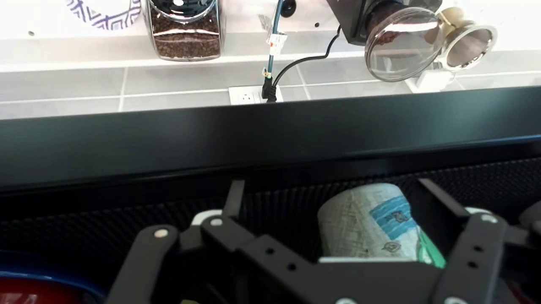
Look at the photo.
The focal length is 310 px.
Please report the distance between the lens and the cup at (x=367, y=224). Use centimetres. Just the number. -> 17.8
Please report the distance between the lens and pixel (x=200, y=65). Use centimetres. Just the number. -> 72.0
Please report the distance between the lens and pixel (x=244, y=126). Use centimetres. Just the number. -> 17.4
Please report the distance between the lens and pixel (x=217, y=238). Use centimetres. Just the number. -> 10.6
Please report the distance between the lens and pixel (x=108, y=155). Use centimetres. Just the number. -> 15.6
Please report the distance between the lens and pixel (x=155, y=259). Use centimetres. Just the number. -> 9.4
